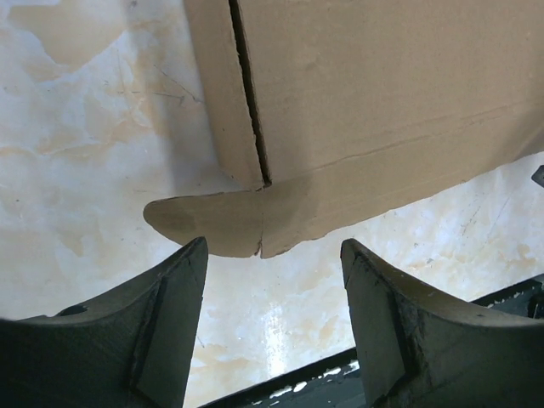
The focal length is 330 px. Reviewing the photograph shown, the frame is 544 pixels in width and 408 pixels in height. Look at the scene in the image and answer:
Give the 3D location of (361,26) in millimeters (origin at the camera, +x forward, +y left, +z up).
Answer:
(137, -35, 74)

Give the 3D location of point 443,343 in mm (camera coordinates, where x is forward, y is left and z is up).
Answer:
(60, -31, -25)

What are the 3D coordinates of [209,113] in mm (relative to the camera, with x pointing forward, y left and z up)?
(182, 37, 50)

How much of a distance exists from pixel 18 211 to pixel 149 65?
95mm

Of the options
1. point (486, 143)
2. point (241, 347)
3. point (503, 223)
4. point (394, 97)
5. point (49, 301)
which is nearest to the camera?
point (394, 97)

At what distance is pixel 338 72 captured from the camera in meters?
0.14

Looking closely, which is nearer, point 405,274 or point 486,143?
point 405,274

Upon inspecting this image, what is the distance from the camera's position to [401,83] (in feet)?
0.50

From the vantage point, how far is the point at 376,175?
6.77 inches

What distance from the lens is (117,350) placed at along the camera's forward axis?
0.07 m

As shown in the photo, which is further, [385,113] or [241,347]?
[241,347]

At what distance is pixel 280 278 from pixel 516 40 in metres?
0.20

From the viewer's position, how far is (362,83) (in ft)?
0.47

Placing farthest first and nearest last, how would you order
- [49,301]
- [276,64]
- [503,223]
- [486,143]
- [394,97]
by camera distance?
[503,223] > [486,143] > [49,301] > [394,97] > [276,64]

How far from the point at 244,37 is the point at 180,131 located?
0.246 feet

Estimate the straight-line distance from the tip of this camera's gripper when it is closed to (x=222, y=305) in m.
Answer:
0.10

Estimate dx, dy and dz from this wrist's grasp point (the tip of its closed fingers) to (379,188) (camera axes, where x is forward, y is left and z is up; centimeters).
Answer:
(3.1, -5.5, 2.8)

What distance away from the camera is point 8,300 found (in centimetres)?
16.8

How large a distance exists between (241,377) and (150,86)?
20.9 centimetres

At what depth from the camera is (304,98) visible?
0.443 ft

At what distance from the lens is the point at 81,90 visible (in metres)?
0.16

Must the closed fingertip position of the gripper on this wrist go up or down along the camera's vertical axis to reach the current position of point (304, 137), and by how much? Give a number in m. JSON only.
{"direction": "up", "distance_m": 0.048}

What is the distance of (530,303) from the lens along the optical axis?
15.53 inches

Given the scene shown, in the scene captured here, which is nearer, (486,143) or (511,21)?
(511,21)

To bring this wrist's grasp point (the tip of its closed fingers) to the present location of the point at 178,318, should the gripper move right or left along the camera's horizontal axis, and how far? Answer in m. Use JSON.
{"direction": "left", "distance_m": 0.032}

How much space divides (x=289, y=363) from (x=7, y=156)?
0.752 ft

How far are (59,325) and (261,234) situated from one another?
0.374ft
